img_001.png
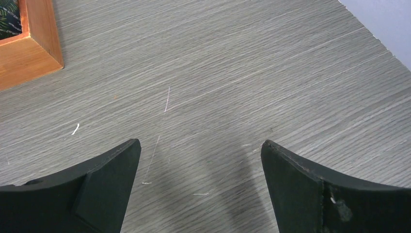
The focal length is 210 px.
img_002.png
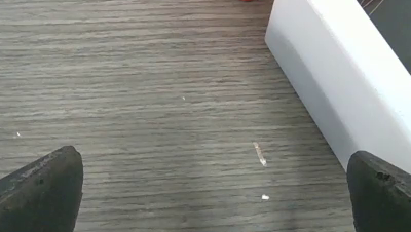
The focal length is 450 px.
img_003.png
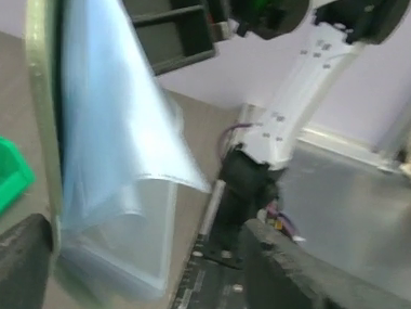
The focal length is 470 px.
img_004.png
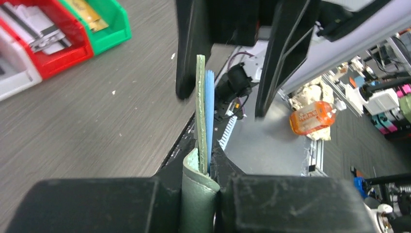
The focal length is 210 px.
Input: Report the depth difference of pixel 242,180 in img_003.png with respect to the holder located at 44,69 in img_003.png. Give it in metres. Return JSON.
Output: {"value_m": 0.538}
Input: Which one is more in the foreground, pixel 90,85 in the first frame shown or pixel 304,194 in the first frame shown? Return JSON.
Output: {"value": "pixel 304,194 in the first frame shown"}
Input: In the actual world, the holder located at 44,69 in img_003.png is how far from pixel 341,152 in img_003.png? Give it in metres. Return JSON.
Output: {"value_m": 0.891}
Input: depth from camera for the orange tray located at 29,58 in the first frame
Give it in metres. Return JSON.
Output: {"value_m": 0.204}
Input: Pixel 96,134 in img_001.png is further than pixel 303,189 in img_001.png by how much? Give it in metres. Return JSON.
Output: {"value_m": 0.111}
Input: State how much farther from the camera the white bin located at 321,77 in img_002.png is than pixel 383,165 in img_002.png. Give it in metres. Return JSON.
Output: {"value_m": 0.034}
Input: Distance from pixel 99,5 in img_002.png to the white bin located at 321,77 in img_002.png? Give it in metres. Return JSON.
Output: {"value_m": 0.108}
